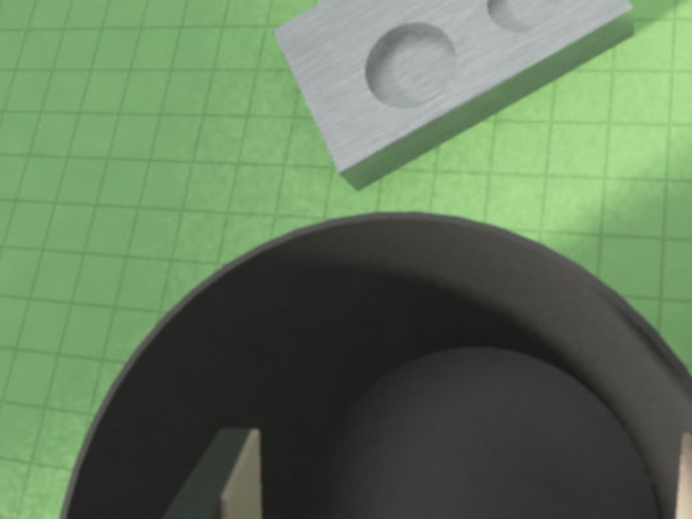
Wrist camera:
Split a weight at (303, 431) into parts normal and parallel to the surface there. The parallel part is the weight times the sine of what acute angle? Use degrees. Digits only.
74
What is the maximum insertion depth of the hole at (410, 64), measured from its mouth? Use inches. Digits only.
0.3
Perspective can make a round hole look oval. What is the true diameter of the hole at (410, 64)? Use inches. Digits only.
1.4
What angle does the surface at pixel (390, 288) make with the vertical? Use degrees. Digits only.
8
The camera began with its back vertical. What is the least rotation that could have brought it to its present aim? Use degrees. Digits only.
65
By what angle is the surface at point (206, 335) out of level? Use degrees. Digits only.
87
